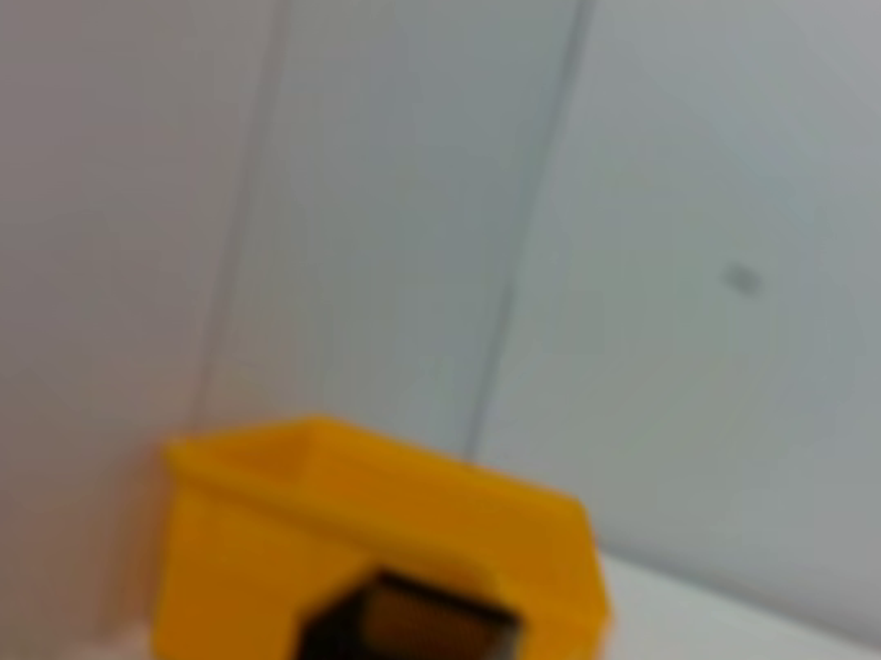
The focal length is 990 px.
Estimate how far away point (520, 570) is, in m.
0.568
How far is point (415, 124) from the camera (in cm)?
67.7
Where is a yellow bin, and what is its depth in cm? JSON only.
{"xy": [295, 508], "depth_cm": 47.4}
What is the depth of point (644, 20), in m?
0.852
